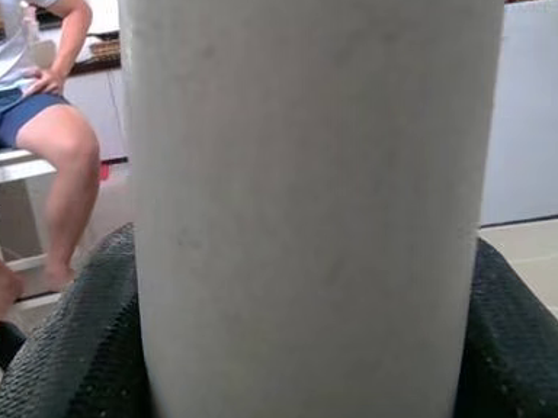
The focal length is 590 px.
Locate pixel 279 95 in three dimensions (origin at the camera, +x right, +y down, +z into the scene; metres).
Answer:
(0.000, -0.010, 0.051)

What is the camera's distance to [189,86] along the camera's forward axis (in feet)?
0.172

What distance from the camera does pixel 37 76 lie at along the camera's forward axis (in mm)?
1522

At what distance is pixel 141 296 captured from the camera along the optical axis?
62 mm

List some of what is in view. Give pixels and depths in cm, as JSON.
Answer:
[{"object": "leg", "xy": [313, 177], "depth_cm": 5.2}]

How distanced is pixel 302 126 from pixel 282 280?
0.014 metres

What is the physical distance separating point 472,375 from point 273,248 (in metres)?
0.026

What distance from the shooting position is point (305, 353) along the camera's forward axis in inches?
2.18

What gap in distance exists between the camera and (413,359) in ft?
0.192

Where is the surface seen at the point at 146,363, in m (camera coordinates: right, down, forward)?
(-0.014, 0.016, 0.062)

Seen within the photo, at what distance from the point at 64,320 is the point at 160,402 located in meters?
0.014

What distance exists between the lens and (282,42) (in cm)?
5.1

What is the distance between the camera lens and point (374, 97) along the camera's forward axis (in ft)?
0.172

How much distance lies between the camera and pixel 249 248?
5.3cm
